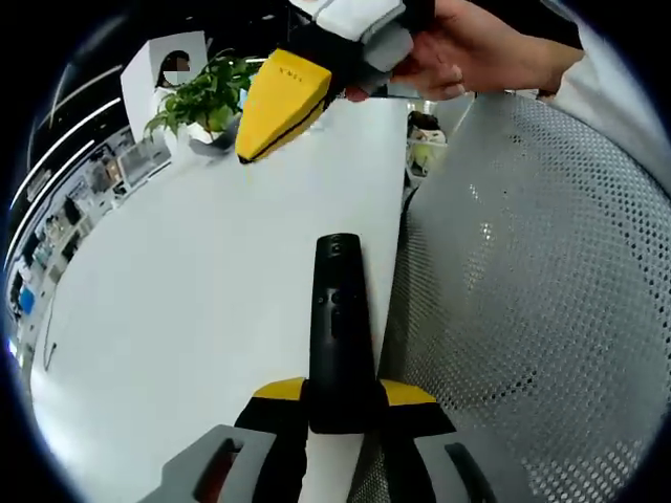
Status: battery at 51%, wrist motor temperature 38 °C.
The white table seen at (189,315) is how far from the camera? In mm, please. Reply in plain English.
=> From the lens, the white table seen at (189,315) is about 161 mm away.
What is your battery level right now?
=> My battery level is at 51%.
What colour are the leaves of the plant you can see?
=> The leaves are green.
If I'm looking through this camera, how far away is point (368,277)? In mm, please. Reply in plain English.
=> The distance from the camera to point (368,277) is 176 mm.
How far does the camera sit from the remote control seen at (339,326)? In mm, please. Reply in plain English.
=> Looking through the camera, the remote control seen at (339,326) is about 121 mm away.
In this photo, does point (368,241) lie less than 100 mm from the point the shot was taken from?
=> Nope
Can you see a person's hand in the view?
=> Yes, a person's hand is visible near the top of the view.
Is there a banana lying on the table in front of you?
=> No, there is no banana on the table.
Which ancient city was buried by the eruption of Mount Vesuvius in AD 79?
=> Pompeii was buried by the eruption of Mount Vesuvius in AD 79.
